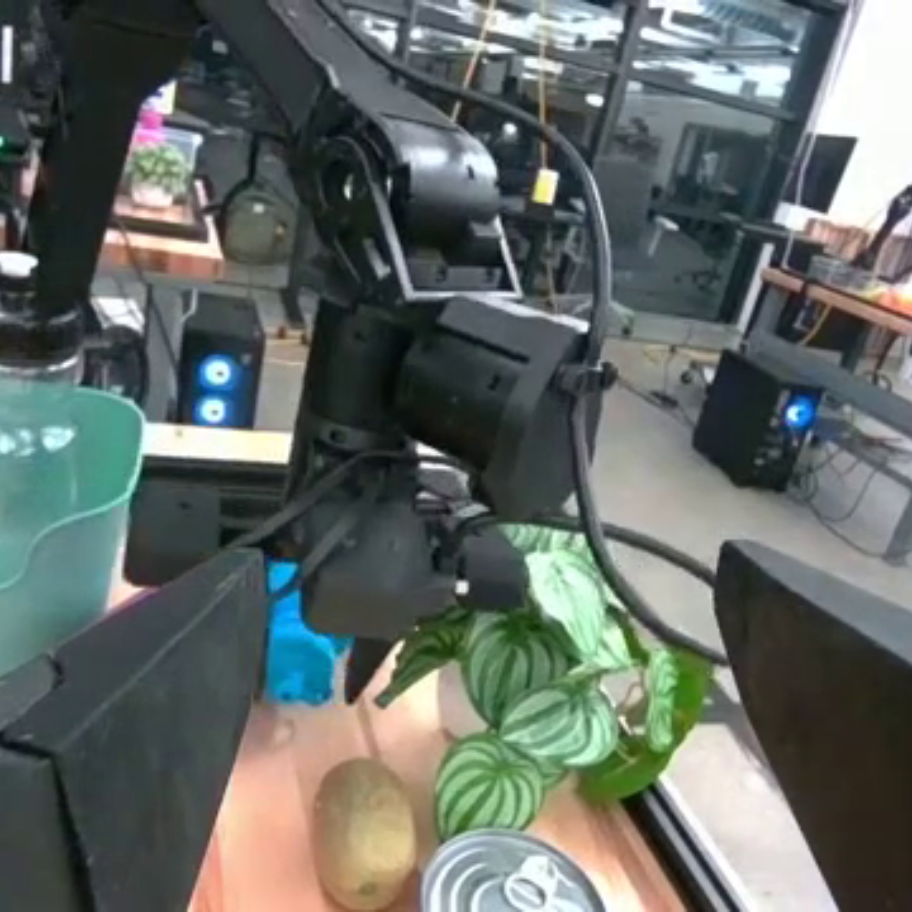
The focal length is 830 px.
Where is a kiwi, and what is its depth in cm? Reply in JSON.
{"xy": [363, 832], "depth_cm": 37.6}
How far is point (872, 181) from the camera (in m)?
4.420
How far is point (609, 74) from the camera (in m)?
4.636
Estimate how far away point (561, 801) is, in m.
0.468
